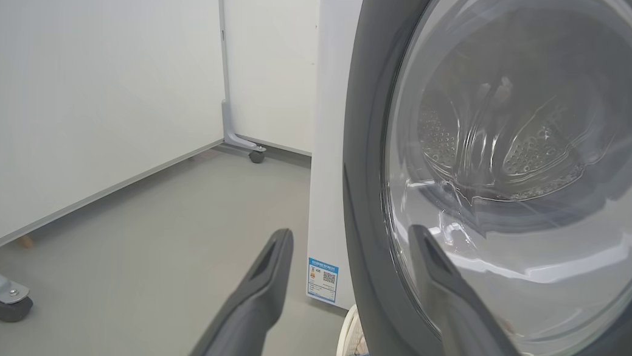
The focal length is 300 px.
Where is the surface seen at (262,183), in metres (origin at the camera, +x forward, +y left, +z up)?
(1.133, 0.196, -0.022)

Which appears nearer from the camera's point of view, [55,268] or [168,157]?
[55,268]

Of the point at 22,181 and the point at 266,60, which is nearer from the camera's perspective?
the point at 22,181

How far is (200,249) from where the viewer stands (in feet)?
2.599

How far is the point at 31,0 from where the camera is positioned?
649mm

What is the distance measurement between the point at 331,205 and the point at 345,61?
9.22 inches

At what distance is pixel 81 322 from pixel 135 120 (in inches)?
21.92

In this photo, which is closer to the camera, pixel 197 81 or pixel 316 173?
pixel 316 173

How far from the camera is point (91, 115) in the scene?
0.808 metres

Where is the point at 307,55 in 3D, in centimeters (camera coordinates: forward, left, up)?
(101.4, 2.5, 40.0)

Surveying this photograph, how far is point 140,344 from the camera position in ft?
1.807

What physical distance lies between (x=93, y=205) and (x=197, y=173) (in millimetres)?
336

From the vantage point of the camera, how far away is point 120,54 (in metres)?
0.836

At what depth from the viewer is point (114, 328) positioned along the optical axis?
0.578m

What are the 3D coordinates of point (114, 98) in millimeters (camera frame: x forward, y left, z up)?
(847, 535, 209)

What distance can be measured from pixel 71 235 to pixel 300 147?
2.412 ft

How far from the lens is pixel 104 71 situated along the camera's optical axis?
32.01 inches

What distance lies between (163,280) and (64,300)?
186 mm

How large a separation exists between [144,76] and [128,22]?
0.454ft

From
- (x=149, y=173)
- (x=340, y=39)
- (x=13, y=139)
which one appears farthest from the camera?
(x=149, y=173)

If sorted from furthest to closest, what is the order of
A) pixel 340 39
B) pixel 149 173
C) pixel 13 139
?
pixel 149 173, pixel 13 139, pixel 340 39

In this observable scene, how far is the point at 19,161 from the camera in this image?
692 millimetres

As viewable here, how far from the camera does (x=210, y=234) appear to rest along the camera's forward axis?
84.9 centimetres
